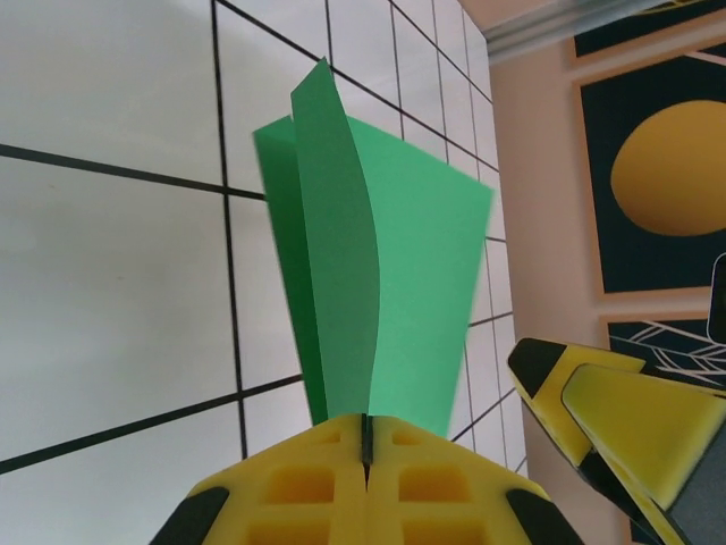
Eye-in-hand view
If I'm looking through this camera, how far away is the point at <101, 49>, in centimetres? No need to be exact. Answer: 17 cm
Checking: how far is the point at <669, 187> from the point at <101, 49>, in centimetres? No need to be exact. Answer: 67 cm
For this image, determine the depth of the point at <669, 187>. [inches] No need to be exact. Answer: 24 in
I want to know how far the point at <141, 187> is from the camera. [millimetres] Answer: 183 mm
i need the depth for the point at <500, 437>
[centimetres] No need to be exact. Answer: 54 cm
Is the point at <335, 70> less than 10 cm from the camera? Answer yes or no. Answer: no
